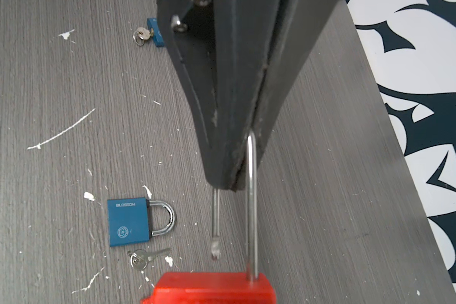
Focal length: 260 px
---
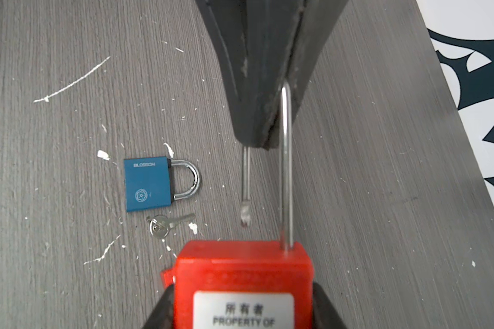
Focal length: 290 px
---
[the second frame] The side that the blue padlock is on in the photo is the left.
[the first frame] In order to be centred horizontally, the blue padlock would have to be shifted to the right.
